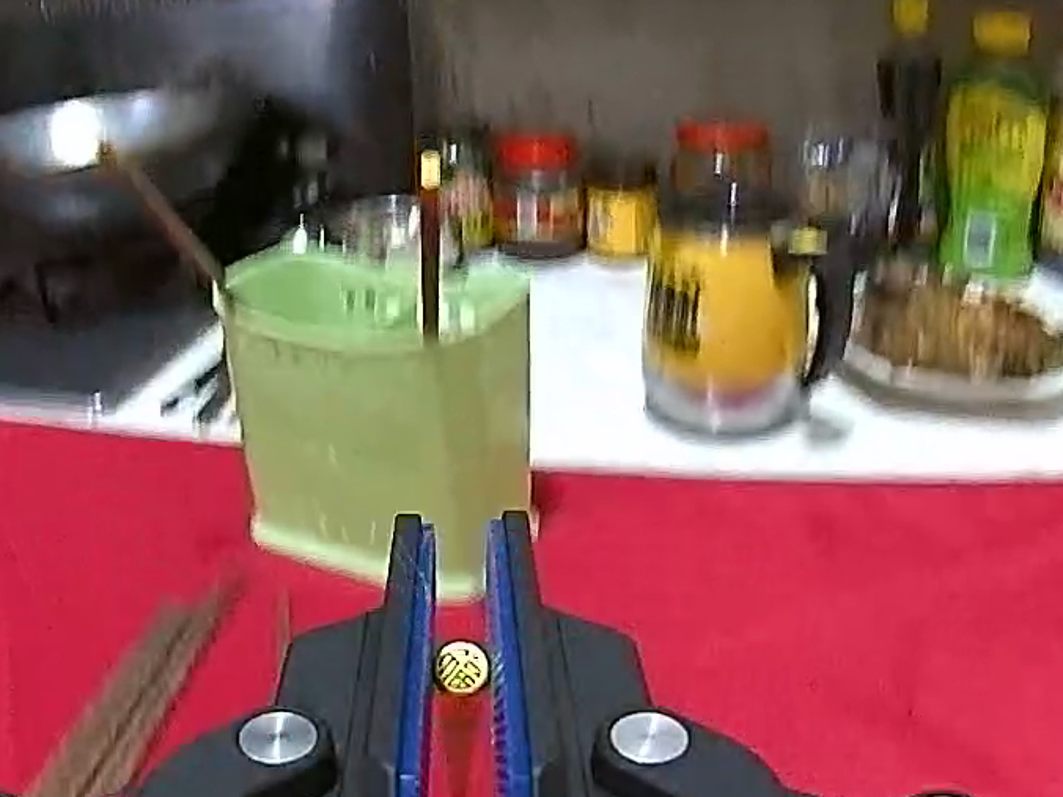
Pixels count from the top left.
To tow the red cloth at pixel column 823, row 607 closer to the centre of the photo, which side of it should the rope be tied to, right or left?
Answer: Left
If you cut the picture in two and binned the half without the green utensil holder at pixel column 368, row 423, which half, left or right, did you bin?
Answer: Right
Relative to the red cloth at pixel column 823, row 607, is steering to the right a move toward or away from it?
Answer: Toward
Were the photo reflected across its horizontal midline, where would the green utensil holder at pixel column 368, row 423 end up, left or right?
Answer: Left
